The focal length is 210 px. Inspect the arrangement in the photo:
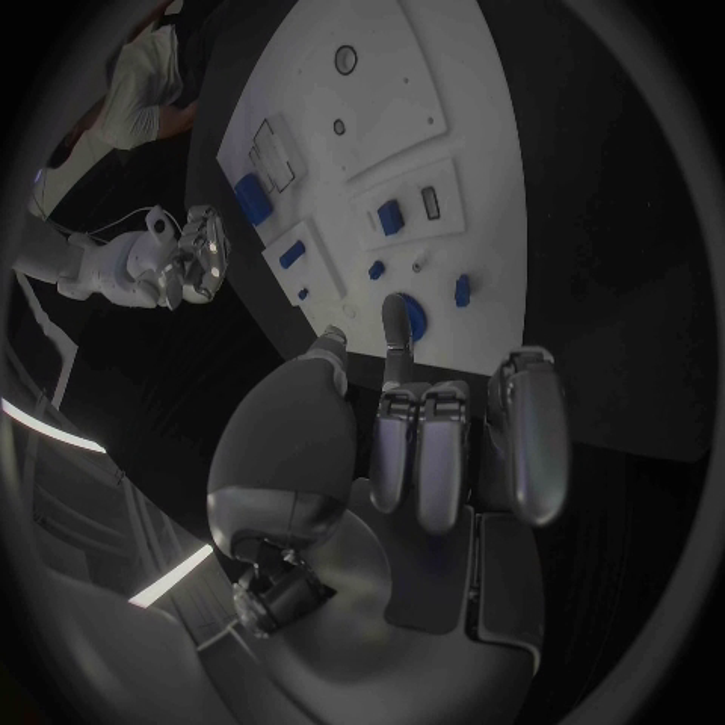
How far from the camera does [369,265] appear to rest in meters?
0.24

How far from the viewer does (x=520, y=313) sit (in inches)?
6.56

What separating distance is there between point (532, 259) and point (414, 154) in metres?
0.12

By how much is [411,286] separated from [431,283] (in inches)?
0.99

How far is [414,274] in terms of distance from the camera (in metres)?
0.21

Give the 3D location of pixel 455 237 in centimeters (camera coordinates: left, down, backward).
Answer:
(-8.3, -9.3, -16.2)

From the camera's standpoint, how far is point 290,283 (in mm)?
328

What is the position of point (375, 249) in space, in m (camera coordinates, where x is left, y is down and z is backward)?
(-0.013, -0.106, -0.220)

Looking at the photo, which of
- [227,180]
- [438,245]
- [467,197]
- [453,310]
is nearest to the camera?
[467,197]

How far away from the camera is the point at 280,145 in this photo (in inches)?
6.33

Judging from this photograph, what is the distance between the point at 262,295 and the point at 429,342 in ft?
1.36

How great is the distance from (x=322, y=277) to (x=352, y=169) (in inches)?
5.30

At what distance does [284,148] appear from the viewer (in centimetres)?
16.4

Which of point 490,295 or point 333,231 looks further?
point 333,231

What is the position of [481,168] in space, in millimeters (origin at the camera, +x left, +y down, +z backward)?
(-89, -120, -113)

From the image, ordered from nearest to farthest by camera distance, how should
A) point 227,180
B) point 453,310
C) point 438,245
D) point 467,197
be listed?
point 467,197, point 438,245, point 453,310, point 227,180

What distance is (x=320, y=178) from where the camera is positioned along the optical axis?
19.0 centimetres

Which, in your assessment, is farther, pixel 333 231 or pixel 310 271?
pixel 310 271

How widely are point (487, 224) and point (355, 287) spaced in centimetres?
18.1

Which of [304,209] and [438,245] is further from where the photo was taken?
[304,209]

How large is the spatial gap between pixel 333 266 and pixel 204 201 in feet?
1.28

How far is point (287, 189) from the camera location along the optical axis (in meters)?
0.22

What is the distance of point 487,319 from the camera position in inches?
7.69
